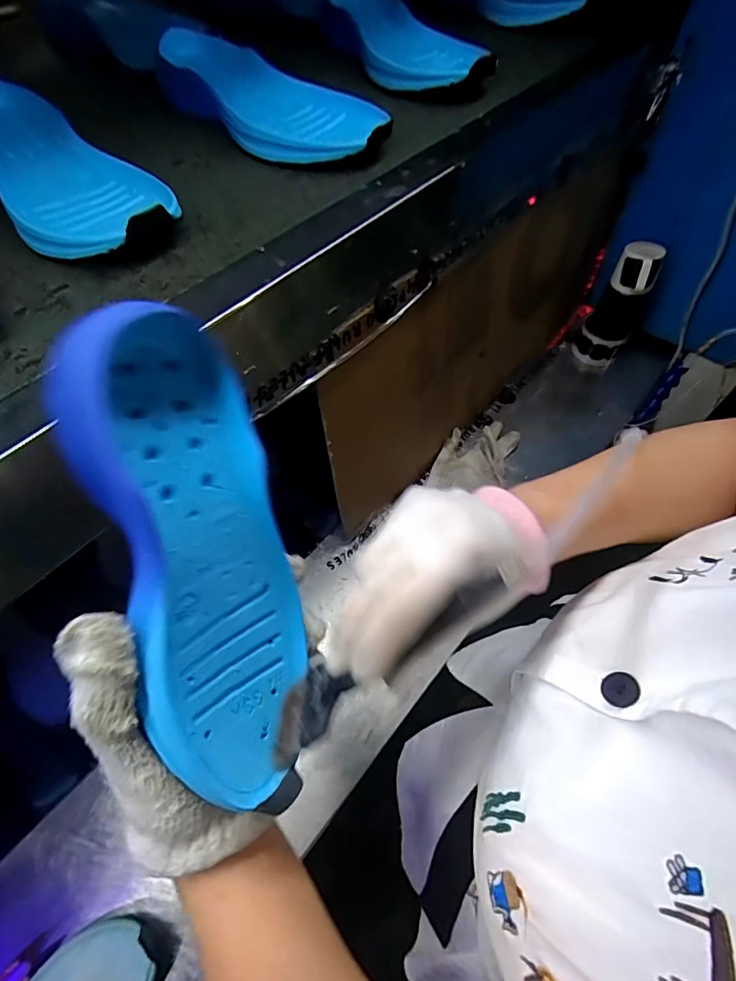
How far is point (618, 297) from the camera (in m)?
0.754
